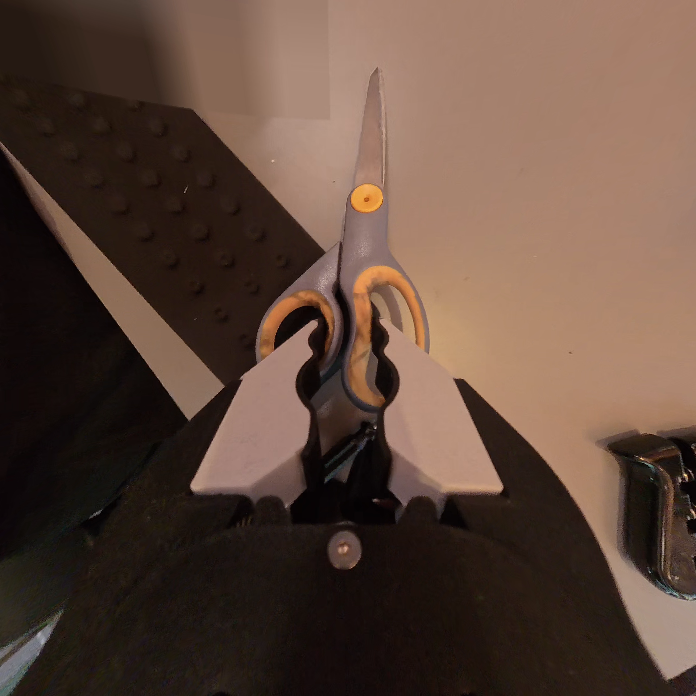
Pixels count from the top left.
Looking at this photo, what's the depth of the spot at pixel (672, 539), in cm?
15.6 centimetres.

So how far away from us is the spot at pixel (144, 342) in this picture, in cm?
20.0 centimetres.

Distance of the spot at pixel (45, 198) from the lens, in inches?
7.8 inches.

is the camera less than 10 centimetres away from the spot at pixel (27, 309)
No.

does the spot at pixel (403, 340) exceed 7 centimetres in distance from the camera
Yes.

